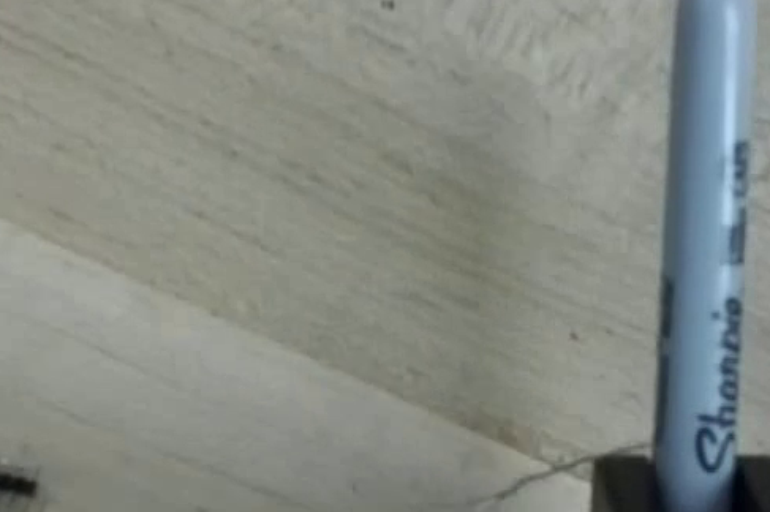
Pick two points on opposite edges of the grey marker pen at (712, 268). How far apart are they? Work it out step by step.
True size ≈ 1.1 cm
Endpoints: (661, 266), (743, 270)
Apparent size = sqrt((743 - 661)^2 + (270 - 266)^2) = 82 px
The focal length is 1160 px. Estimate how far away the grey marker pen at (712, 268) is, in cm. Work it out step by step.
Distance = focal length * true size / apparent size = 1160 * 1.1 / 82 = 15.6 cm
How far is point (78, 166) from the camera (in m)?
0.20
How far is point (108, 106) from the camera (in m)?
0.20
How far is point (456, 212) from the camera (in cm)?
20.6
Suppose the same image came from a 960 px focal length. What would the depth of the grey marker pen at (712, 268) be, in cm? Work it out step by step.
Distance = focal length * true size / apparent size = 960 * 1.1 / 82 = 12.9 cm
